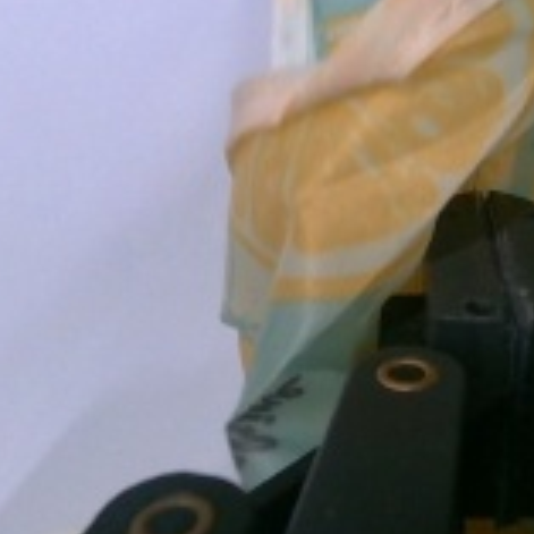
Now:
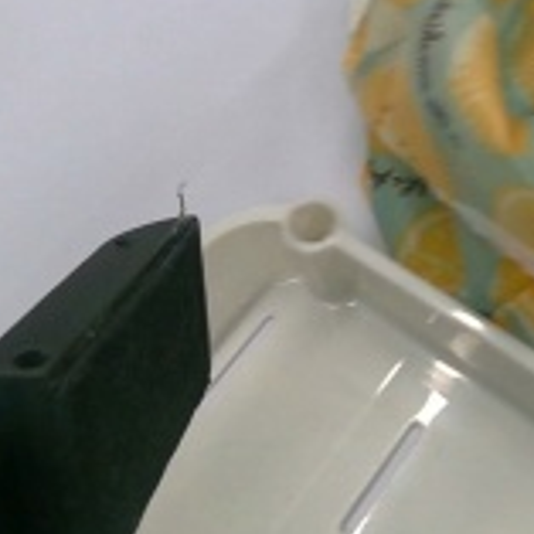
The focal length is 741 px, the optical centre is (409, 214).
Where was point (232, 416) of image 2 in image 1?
out of view
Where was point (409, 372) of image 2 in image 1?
out of view
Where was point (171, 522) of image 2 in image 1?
out of view
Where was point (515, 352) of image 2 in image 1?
out of view
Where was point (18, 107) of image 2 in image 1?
out of view
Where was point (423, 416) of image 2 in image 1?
out of view
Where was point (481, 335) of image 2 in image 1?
out of view
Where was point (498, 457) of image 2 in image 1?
out of view
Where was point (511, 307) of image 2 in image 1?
out of view
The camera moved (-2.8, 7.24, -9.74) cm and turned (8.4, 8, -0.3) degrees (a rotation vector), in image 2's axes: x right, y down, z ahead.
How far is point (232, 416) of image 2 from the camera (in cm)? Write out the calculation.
Same point in image 1: out of view, so can't triangulate
Depth: about 21.3 cm
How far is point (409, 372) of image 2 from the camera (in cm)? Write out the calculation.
Same point in image 1: out of view, so can't triangulate
Depth: about 21.4 cm
